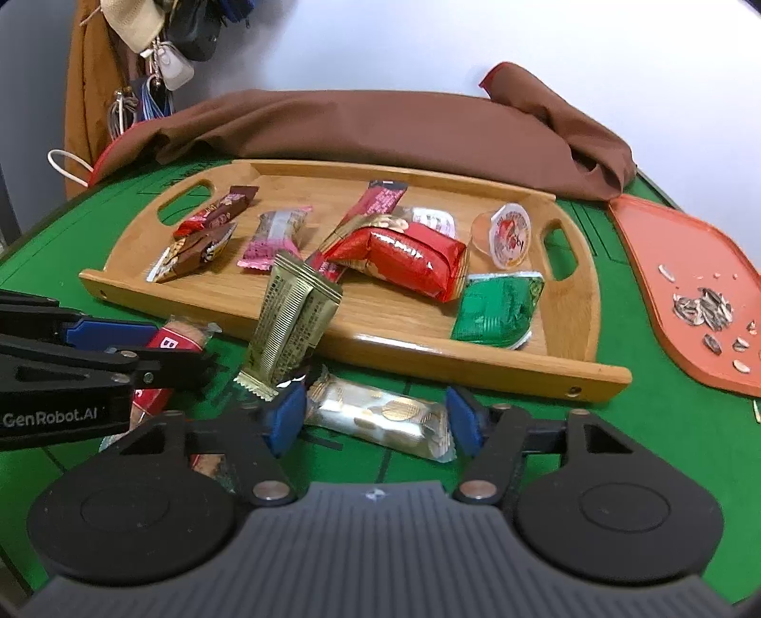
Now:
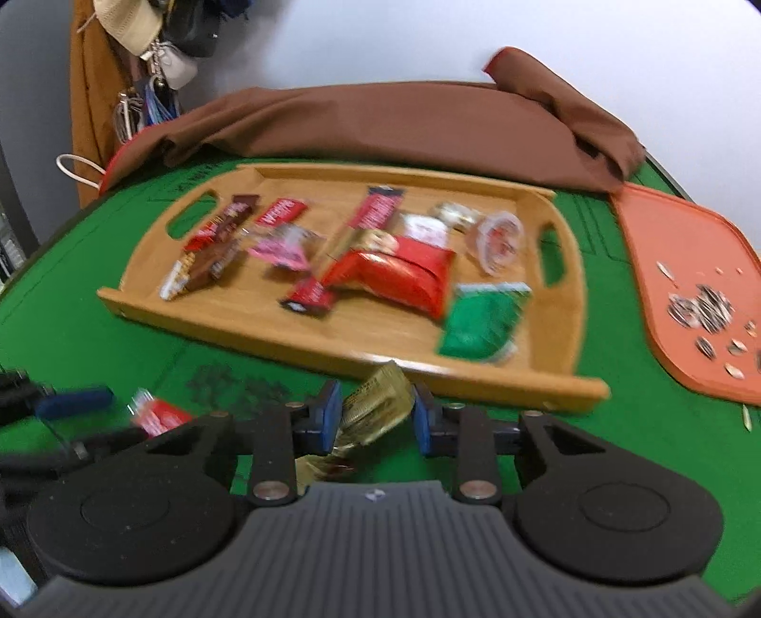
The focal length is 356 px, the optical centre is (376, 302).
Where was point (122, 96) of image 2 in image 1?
[118, 95]
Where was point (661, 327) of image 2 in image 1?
[668, 323]
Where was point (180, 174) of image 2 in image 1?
[172, 171]
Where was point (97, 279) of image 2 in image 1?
[80, 264]
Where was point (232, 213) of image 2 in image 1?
[226, 201]
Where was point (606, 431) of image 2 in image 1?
[627, 422]
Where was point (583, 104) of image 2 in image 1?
[580, 117]
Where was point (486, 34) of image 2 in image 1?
[482, 51]
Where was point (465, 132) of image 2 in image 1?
[464, 139]
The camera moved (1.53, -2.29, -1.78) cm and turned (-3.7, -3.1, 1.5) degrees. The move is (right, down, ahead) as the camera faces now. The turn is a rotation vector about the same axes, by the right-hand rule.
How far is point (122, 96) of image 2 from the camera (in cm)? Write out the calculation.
In image 1: (118, 95)
Lens distortion: too large to triangulate
Estimated depth ≈ 66.0 cm
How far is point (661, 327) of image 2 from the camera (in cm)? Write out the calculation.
In image 1: (668, 323)
Lens distortion: too large to triangulate
Estimated depth ≈ 21.9 cm
